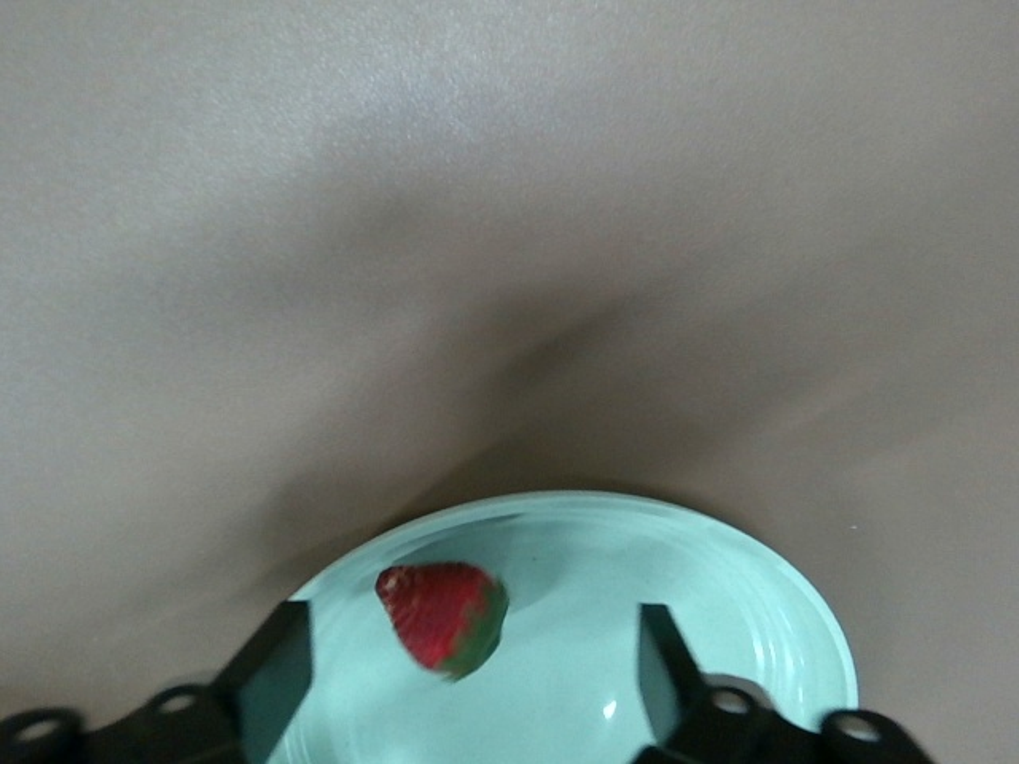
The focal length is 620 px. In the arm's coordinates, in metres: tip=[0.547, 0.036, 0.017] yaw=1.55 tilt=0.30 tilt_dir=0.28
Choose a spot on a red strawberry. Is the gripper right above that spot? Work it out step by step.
Red strawberry: at (443, 605)
Spot straight below the gripper: (474, 604)
Offset right in the image ≈ -0.008 m
Offset up in the image ≈ 0.001 m
Image right, in the arm's axes = (cos(yaw), sin(yaw)) = (cos(1.55), sin(1.55)) = (0.021, 1.000)
Image up, in the arm's axes = (-sin(yaw), cos(yaw)) = (-1.000, 0.021)
Move = offset right × image right + offset up × image up = -0.008 × (0.021, 1.000) + 0.001 × (-1.000, 0.021) = (-0.001, -0.008) m
New position = tip + move = (0.547, 0.036) + (-0.001, -0.008) = (0.546, 0.028) m
Length of the move = √((-0.001)² + (-0.008)²) = 0.008 m
Lined up (within 0.02 m)? 0.008 < 0.02, so yes
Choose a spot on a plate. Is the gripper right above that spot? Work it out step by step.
Plate: at (578, 556)
Spot straight below the gripper: (474, 604)
Offset right in the image ≈ 0.031 m
Offset up in the image ≈ 0.006 m
Image right, in the arm's axes = (cos(yaw), sin(yaw)) = (cos(1.55), sin(1.55)) = (0.021, 1.000)
Image up, in the arm's axes = (-sin(yaw), cos(yaw)) = (-1.000, 0.021)
Move = offset right × image right + offset up × image up = 0.031 × (0.021, 1.000) + 0.006 × (-1.000, 0.021) = (-0.005, 0.031) m
New position = tip + move = (0.547, 0.036) + (-0.005, 0.031) = (0.542, 0.067) m
Length of the move = √((-0.005)² + 0.031²) = 0.031 m
Lined up (within 0.02 m)? 0.031 ≥ 0.02, so no
